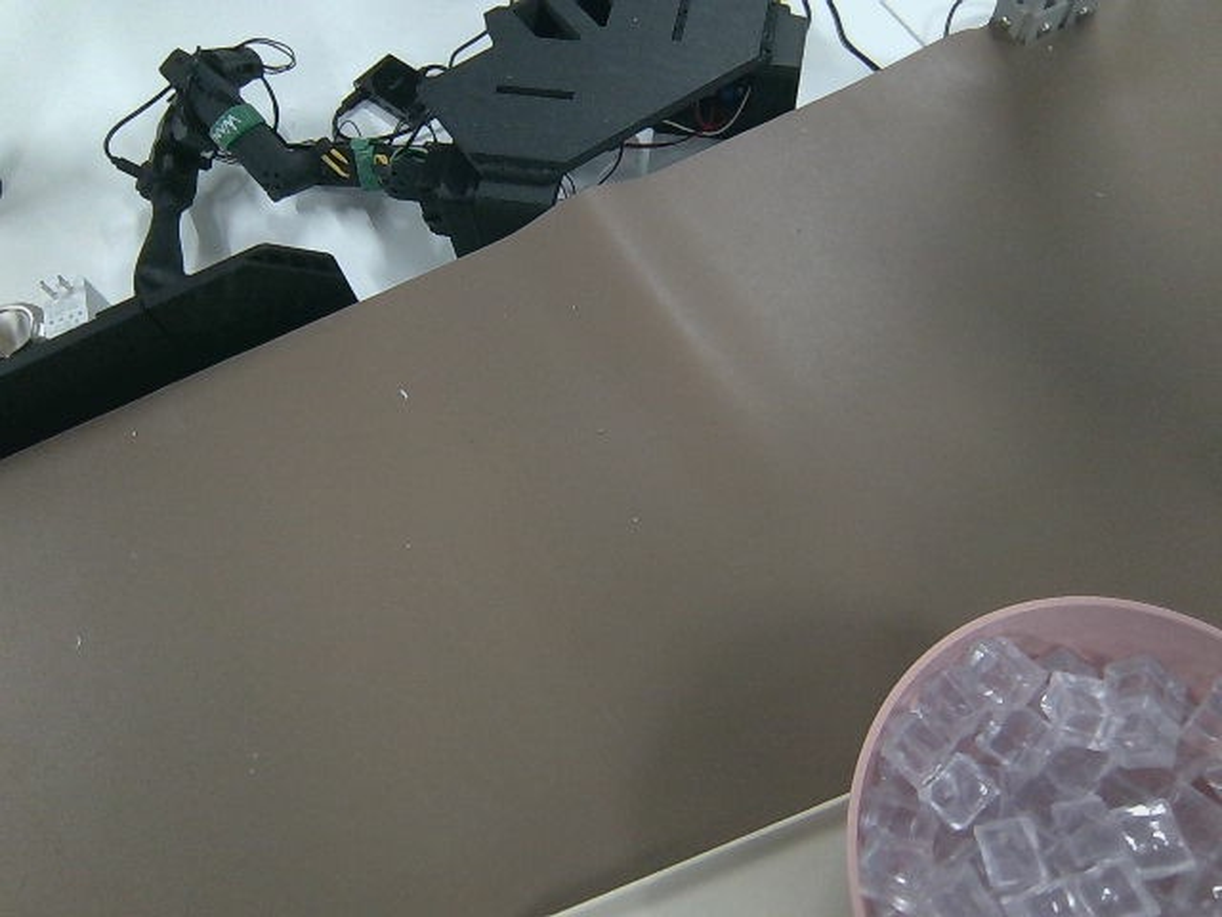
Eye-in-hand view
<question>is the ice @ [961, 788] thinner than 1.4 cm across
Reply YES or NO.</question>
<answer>NO</answer>
